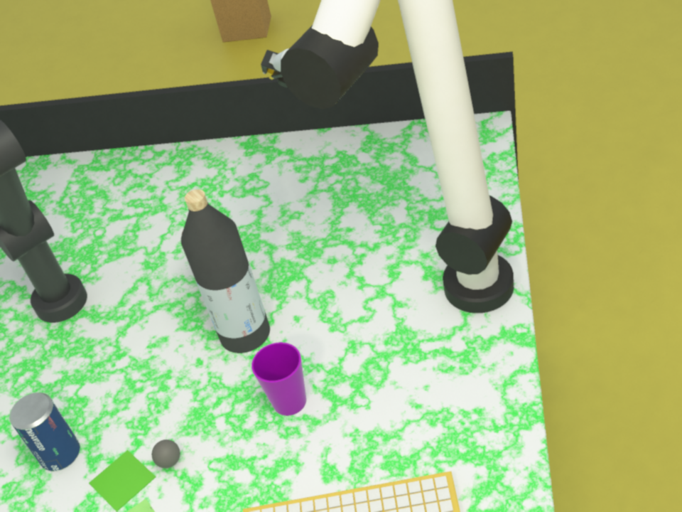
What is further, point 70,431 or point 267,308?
point 267,308

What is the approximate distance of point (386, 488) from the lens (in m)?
1.300

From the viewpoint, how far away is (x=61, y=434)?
1.397 metres

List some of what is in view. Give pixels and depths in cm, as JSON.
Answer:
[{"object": "cup", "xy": [279, 368], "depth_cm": 144.1}, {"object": "ball", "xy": [165, 454], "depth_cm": 137.7}]

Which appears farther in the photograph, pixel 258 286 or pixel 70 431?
pixel 258 286

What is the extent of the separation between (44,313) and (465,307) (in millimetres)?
742

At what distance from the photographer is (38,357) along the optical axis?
161.4 centimetres

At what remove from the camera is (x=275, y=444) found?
4.603 ft

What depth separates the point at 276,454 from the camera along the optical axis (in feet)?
4.563

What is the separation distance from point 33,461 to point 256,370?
38.9 cm

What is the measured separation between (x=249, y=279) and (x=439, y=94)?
42.9 cm

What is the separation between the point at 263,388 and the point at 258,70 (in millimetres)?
2347

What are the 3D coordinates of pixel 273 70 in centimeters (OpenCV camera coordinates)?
(-9.7, -27.0, 134.8)

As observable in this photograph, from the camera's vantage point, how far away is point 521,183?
2.852 metres

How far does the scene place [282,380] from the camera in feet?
4.460

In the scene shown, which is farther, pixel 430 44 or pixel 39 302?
pixel 39 302

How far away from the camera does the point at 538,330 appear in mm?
2440

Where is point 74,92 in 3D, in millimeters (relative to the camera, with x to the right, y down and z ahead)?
(-1047, -642, 3654)
